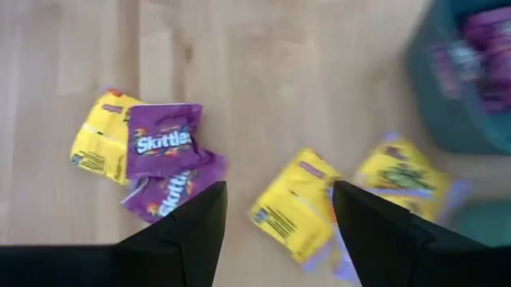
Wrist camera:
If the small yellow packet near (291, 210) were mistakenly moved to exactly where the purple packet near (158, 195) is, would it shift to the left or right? Left.
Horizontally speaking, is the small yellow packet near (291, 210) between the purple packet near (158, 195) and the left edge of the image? No.
